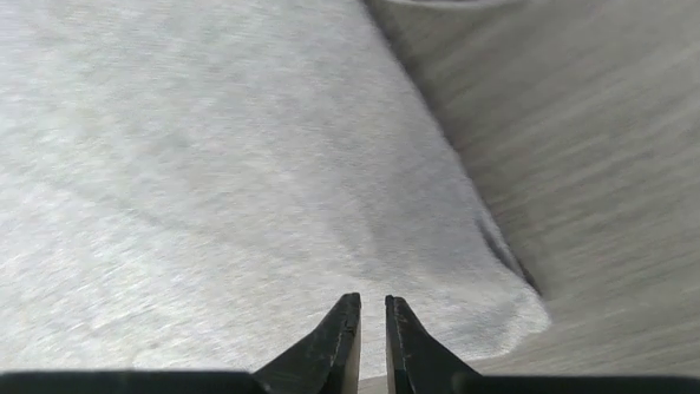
Along the line the hand is pointing, how far ahead of the fingertips does the cloth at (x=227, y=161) lie? Roughly is fine.
0.04 m in the pointing direction.

Please report the left/right offset of the cloth from the gripper. Roughly is fine.
Just about 0.05 m left.

